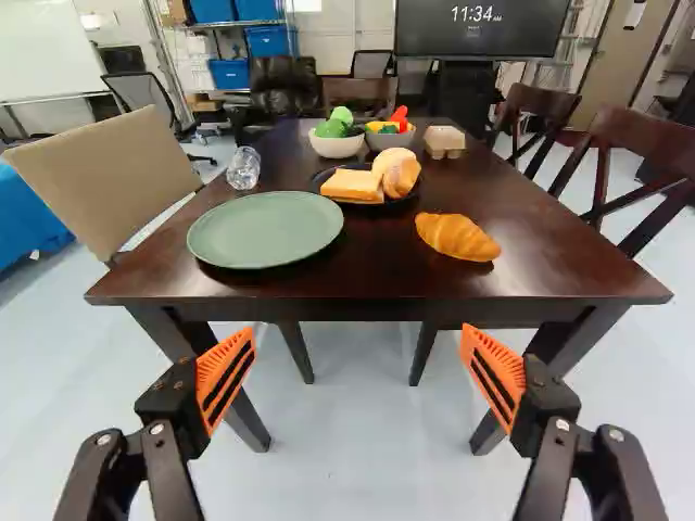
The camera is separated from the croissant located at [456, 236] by 14.8in.
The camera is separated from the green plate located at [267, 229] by 17.5in.
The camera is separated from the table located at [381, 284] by 13.6in.
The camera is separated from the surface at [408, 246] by 16.2in.
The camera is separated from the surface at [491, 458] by 30.0in.
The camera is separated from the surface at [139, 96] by 80.9in.
